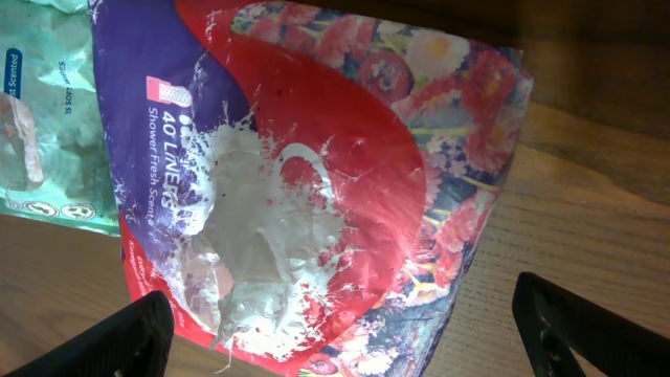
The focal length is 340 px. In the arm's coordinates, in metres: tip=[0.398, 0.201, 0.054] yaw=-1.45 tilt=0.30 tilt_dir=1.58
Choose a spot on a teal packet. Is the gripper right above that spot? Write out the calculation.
Teal packet: pixel (57, 190)
Going straight down, the gripper lands at: (333, 307)
Gap right in the image ≈ -0.137 m
Gap up in the image ≈ 0.009 m
Image right, in the arm's axes = (cos(yaw), sin(yaw)) = (cos(-1.45), sin(-1.45)) = (0.121, -0.993)
Image up, in the arm's axes = (-sin(yaw), cos(yaw)) = (0.993, 0.121)
Move = gap right * image right + gap up * image up = -0.137 * (0.121, -0.993) + 0.009 * (0.993, 0.121) = (-0.008, 0.137) m
New position = tip + move = (0.398, 0.201) + (-0.008, 0.137) = (0.390, 0.338) m
Distance to move = sqrt((-0.008)^2 + 0.137^2) = 0.137 m
Lined up (within 0.02 m)? 0.137 >= 0.02, so no
